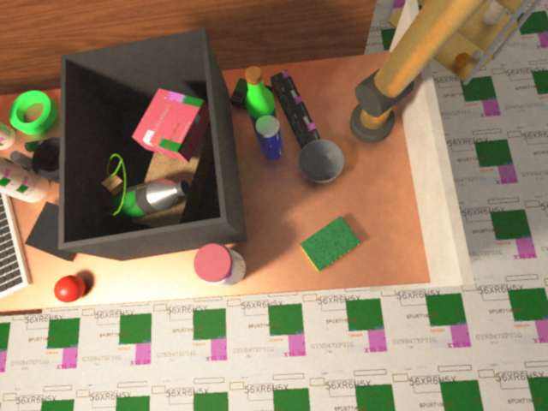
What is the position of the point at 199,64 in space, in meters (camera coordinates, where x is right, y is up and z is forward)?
(-0.166, 0.316, 0.795)

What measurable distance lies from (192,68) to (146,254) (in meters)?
0.433

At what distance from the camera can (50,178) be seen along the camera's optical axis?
2.798 ft

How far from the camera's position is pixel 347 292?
149.0 cm

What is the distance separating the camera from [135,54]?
73.6 centimetres

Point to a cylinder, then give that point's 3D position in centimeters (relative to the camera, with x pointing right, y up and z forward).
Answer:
(21, 159), at (-59.9, 10.9, 84.1)

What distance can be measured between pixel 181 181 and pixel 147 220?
13.1cm

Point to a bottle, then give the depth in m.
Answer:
[258, 96], 0.705 m

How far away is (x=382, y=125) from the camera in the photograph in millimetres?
811

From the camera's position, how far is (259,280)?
0.791 meters

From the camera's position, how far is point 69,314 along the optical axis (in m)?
1.571

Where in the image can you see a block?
[113, 184]

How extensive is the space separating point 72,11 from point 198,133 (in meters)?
0.657

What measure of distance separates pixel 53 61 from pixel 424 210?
1.300m

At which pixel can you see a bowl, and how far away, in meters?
(320,161), 0.843 meters

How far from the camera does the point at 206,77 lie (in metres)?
0.677

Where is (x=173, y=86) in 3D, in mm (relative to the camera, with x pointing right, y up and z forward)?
(-244, 287, 858)

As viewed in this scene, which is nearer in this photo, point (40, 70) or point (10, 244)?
point (10, 244)

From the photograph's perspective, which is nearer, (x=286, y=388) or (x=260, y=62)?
(x=260, y=62)

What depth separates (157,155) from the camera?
2.621ft

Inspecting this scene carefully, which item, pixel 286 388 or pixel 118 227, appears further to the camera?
pixel 286 388
